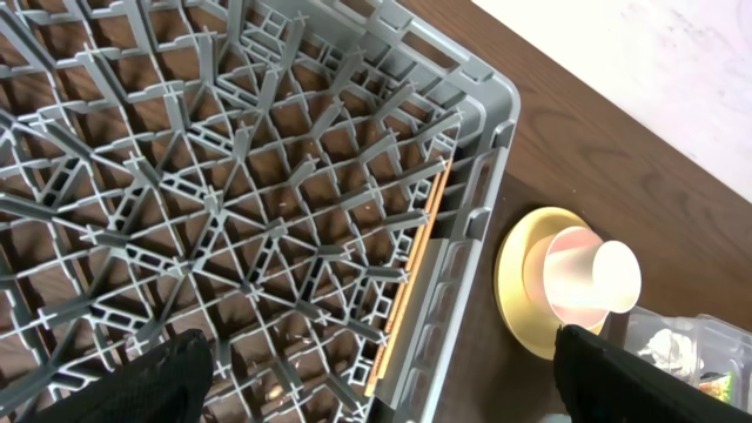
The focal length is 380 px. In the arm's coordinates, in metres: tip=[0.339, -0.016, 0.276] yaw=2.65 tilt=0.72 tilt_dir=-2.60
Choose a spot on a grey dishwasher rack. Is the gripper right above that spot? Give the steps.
Grey dishwasher rack: pixel (235, 176)
Spot straight below the gripper: (253, 290)
Offset right in the picture ~ -0.020 m
Offset up in the picture ~ 0.104 m
Picture right, in the arm's axes = (cos(yaw), sin(yaw)) = (cos(2.65), sin(2.65)) = (-0.882, 0.472)
Picture up, in the arm's axes = (-sin(yaw), cos(yaw)) = (-0.472, -0.882)
Move = offset right * picture right + offset up * picture up = -0.020 * (-0.882, 0.472) + 0.104 * (-0.472, -0.882) = (-0.031, -0.101) m
Goal = tip + move = (0.339, -0.016) + (-0.031, -0.101) = (0.308, -0.117) m
Distance to move = sqrt((-0.031)**2 + (-0.101)**2) = 0.106 m
Lined up (within 0.02 m)? 0.106 >= 0.02, so no
